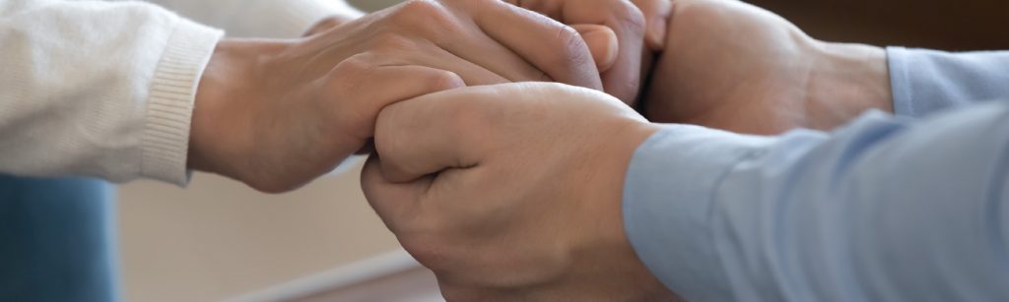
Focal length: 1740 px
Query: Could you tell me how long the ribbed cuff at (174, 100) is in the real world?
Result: approximately 6.8 cm
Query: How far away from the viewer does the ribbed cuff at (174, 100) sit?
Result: approximately 73.1 cm
